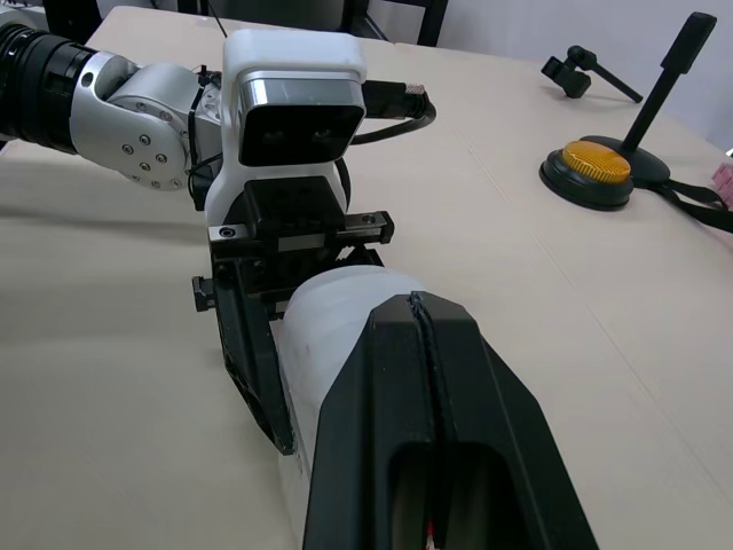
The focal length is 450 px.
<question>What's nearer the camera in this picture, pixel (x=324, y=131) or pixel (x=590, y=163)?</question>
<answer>Pixel (x=324, y=131)</answer>
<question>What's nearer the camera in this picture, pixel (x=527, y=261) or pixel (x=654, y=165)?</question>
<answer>Pixel (x=527, y=261)</answer>
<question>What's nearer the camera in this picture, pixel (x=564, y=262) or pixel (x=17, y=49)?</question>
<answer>Pixel (x=17, y=49)</answer>
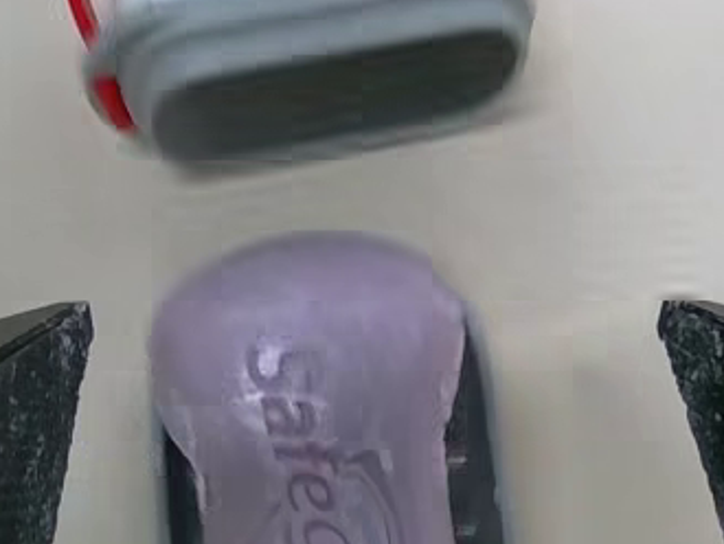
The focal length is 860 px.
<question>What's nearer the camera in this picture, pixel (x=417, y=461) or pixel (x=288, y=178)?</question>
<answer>Pixel (x=417, y=461)</answer>
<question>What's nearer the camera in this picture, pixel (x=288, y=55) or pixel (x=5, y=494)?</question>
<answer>Pixel (x=5, y=494)</answer>
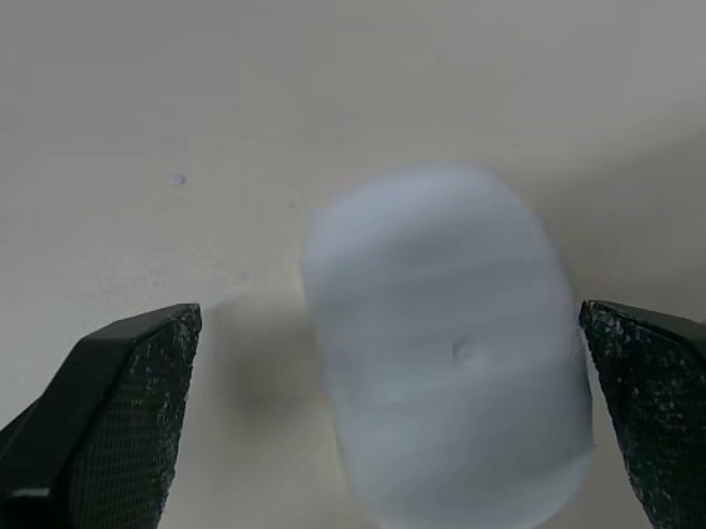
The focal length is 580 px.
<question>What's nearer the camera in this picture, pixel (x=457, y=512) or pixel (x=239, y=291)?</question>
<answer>Pixel (x=457, y=512)</answer>
